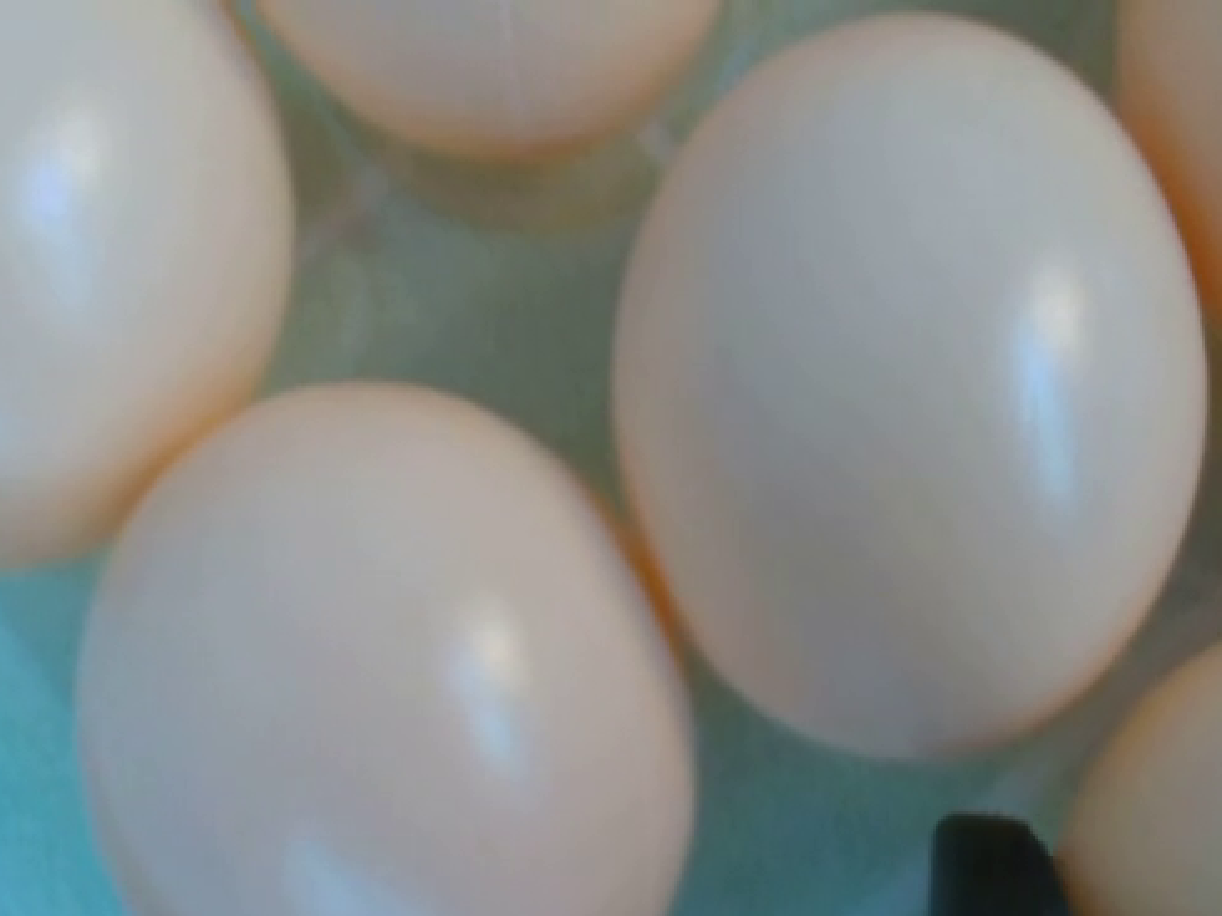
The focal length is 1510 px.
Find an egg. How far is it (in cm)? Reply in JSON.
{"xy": [387, 745], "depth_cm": 10.1}
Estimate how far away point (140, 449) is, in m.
0.11
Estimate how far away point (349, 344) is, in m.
0.14
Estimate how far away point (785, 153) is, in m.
0.10
